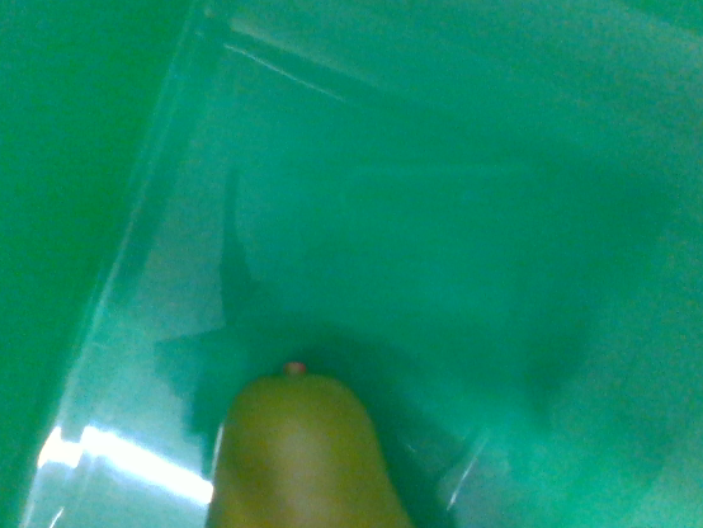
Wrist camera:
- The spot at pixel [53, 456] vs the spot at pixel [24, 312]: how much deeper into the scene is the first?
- 2.6 centimetres.
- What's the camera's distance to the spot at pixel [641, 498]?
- 17.9 centimetres.
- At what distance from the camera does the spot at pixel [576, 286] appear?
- 17.5 centimetres.
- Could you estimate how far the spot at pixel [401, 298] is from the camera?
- 17.6 centimetres.
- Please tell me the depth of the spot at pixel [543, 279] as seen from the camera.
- 17.5 centimetres.
